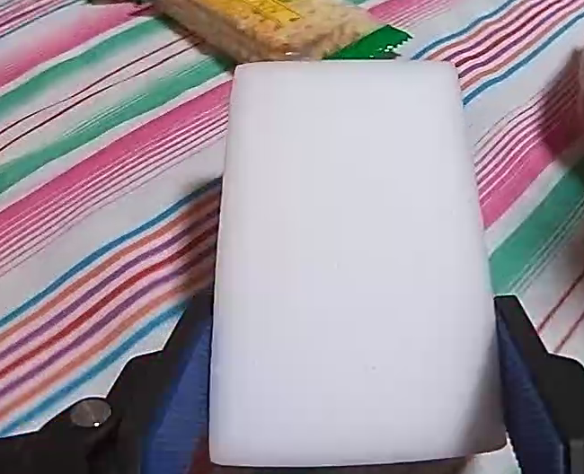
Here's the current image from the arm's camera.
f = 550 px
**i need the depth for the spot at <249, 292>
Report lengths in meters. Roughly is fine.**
0.11 m

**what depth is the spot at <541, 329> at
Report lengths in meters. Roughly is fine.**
0.14 m

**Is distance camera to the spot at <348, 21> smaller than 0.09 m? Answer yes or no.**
No

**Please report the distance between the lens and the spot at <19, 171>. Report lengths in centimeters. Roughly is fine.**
18 cm

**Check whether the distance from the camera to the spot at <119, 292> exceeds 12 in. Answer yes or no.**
No

